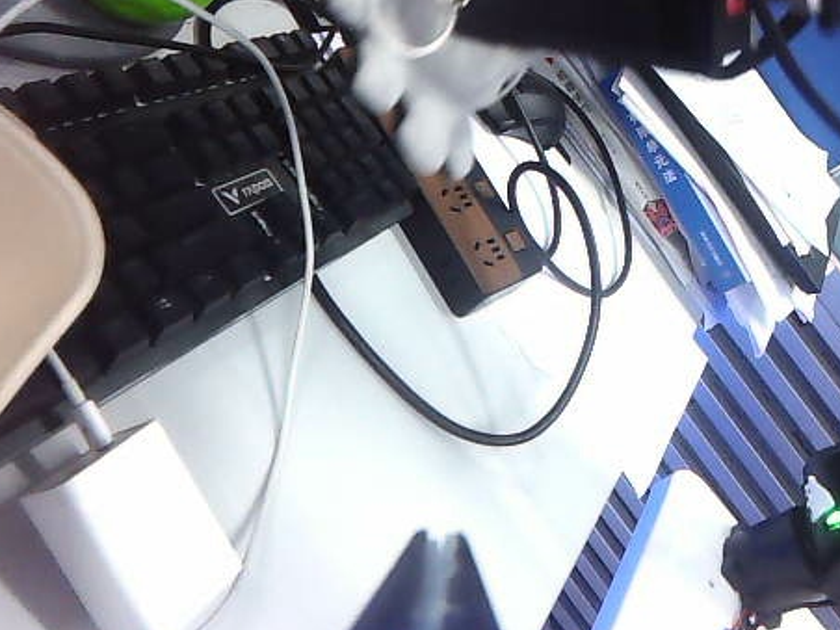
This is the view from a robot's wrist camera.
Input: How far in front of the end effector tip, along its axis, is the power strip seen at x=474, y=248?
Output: The power strip seen at x=474, y=248: 39.9 centimeters.
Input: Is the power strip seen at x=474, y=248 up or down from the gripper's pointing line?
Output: You'd move down.
